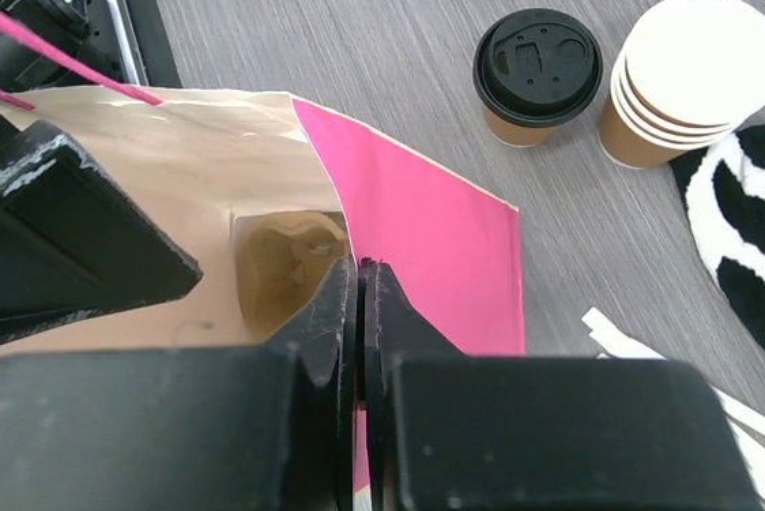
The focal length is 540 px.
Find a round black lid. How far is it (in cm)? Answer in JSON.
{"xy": [538, 74], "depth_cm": 36.2}
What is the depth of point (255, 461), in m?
0.03
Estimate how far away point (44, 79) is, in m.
0.42
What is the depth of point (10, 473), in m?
0.03
